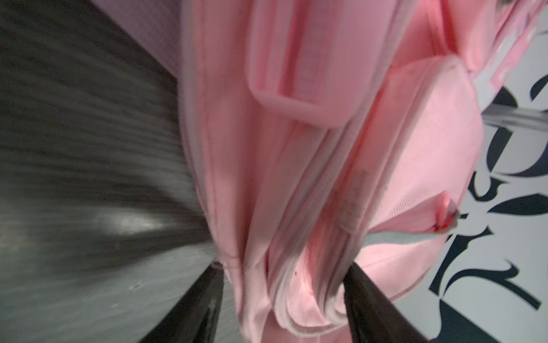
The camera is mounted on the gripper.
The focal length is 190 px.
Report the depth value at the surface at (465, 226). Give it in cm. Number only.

51.3

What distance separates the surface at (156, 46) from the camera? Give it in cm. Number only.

5.9

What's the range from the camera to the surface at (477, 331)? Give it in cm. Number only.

46.3

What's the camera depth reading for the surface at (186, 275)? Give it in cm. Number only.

10.3

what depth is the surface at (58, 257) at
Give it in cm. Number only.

6.4

